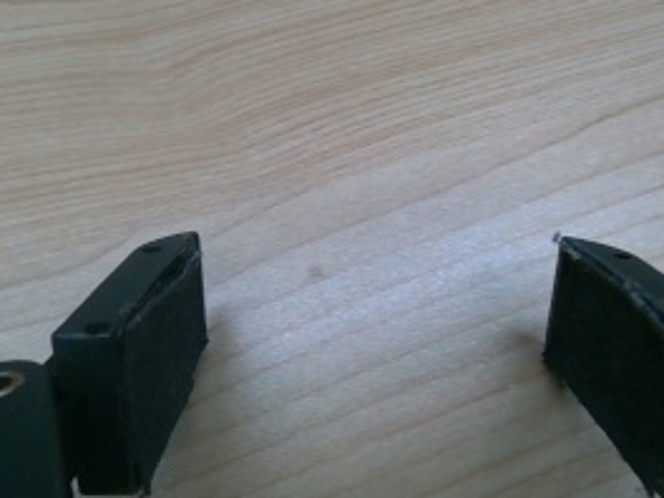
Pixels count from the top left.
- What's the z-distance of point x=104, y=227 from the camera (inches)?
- roughly 4.6 in
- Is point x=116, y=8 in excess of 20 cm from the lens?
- no
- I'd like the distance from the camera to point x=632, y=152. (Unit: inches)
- roughly 5.1 in
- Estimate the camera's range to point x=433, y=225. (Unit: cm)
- roughly 11.9 cm
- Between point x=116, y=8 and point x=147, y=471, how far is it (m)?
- roughly 0.132 m
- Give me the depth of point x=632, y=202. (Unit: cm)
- roughly 12.3 cm
